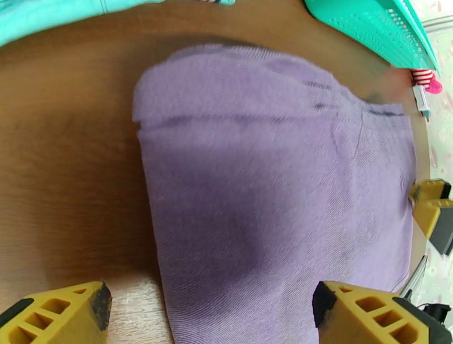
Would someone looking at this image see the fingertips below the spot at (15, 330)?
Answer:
no
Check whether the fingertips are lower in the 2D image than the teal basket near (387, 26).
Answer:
yes
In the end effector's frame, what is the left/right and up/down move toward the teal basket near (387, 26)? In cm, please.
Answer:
16.9 centimeters to the right and 15.2 centimeters up
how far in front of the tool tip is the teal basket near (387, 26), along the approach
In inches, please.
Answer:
5.5 inches
